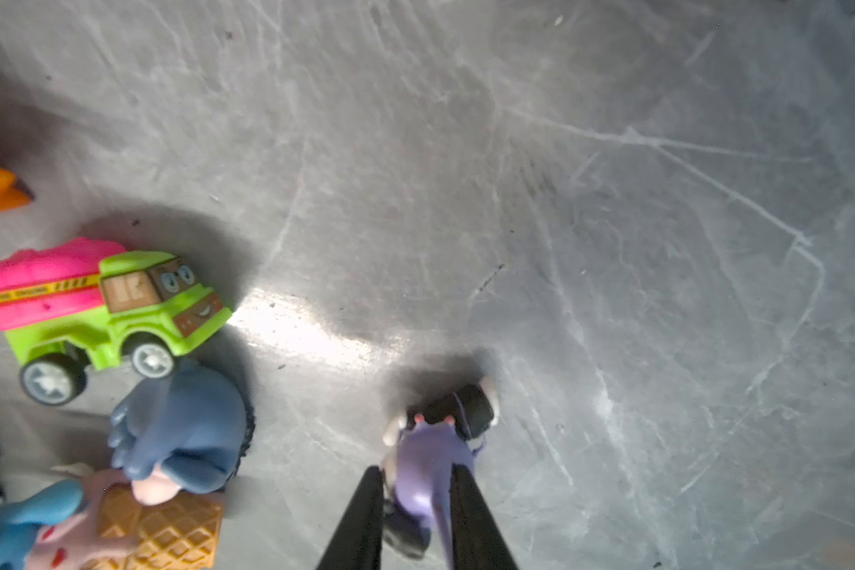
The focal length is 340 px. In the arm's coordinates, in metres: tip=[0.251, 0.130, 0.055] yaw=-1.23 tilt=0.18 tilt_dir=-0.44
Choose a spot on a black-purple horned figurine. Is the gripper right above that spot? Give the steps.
Black-purple horned figurine: at (428, 451)
Going straight down, the gripper lands at: (411, 428)
Offset right in the image ≈ 0.005 m
Offset up in the image ≈ -0.005 m
Image right, in the arm's axes = (cos(yaw), sin(yaw)) = (cos(-1.23), sin(-1.23)) = (0.334, -0.942)
Image up, in the arm's axes = (-sin(yaw), cos(yaw)) = (0.942, 0.334)
Move = offset right × image right + offset up × image up = 0.005 × (0.334, -0.942) + (-0.005) × (0.942, 0.334) = (-0.003, -0.006) m
Target = tip + move = (0.251, 0.130) + (-0.003, -0.006) = (0.248, 0.124) m
Length of the move = √((-0.003)² + (-0.006)²) = 0.007 m
Lined up (within 0.02 m)? 0.007 < 0.02, so yes
